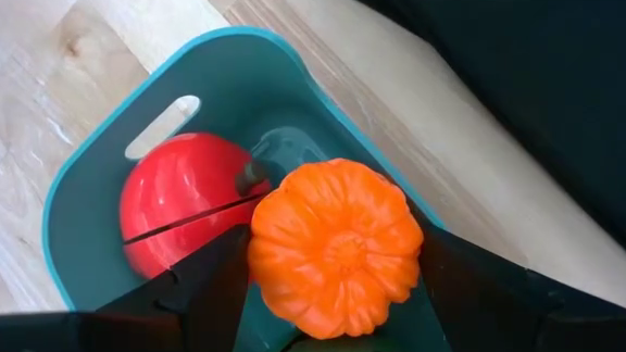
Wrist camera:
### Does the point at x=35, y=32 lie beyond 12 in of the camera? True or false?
False

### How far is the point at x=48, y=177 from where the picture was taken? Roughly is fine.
Around 0.19 m.

